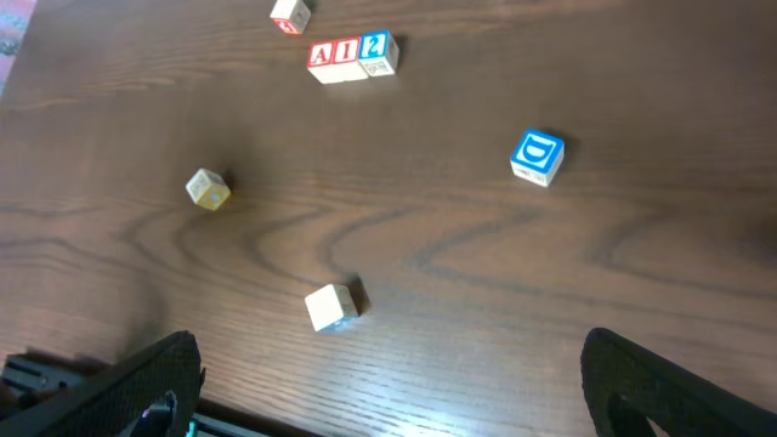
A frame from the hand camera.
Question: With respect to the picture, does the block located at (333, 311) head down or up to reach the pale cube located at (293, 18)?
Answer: Up

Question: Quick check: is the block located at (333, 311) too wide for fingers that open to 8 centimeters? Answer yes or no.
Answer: No

